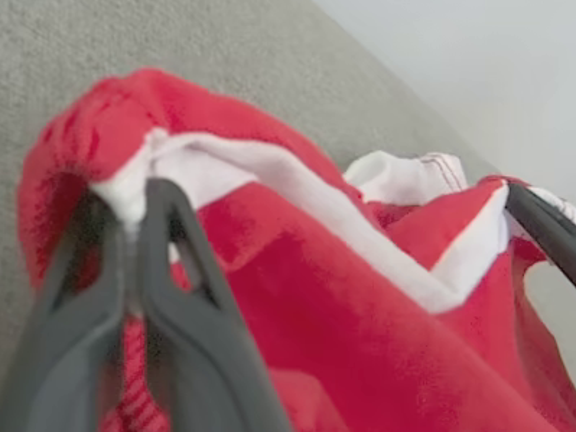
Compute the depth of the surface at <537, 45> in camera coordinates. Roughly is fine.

It's 66 cm away.

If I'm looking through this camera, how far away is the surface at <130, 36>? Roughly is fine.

Approximately 21 cm.

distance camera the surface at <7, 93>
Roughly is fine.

I'd say 16 cm.

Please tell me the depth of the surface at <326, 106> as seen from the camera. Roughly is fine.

Maybe 33 cm.

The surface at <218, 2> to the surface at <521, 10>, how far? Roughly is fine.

It's about 41 cm.

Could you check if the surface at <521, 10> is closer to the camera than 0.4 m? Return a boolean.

false

